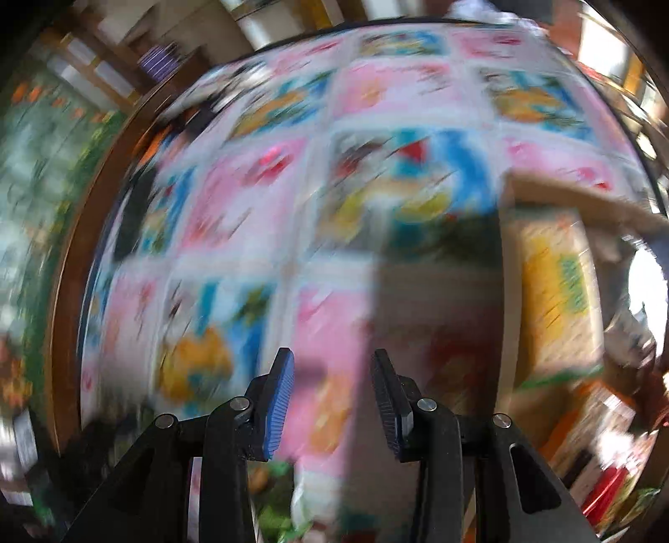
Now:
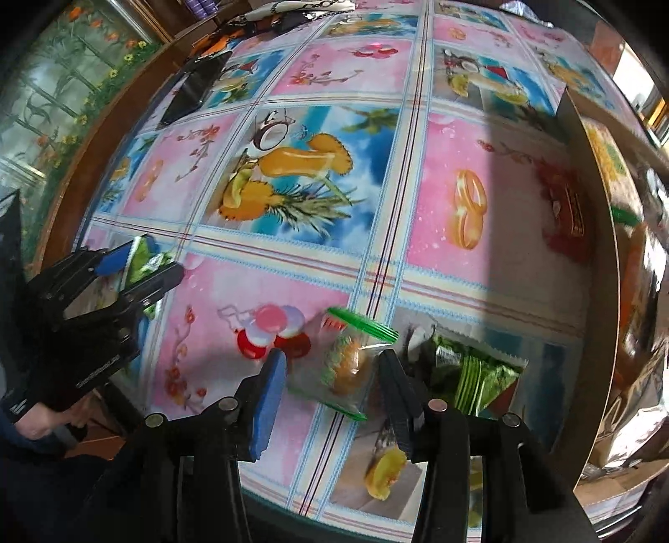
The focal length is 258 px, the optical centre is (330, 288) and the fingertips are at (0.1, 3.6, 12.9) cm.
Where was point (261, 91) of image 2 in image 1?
[174, 243]
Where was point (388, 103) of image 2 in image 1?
[264, 274]
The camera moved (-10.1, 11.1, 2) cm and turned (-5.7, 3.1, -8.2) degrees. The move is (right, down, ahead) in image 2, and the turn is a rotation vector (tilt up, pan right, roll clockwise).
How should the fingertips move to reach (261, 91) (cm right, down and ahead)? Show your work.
Same point in image 1: (174, 243)
Lens distortion: too large to triangulate
Depth ≈ 20.0 cm
Right of the camera ≈ -7.0 cm
Down from the camera ≈ -20.3 cm
Offset = (right, down, depth) − fingertips = (-7.0, -20.3, 20.0) − (0.1, 3.6, 12.9) = (-7.1, -23.9, 7.1) cm
Between the fingers? no
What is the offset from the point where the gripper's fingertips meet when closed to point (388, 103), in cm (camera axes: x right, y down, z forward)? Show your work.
Same point in image 1: (264, 274)
Lens distortion: too large to triangulate
Depth ≈ 15.9 cm
Right of the camera ≈ 4.5 cm
Down from the camera ≈ -14.5 cm
Offset = (right, down, depth) − fingertips = (4.5, -14.5, 15.9) − (0.1, 3.6, 12.9) = (4.4, -18.1, 3.0) cm
Between the fingers? no
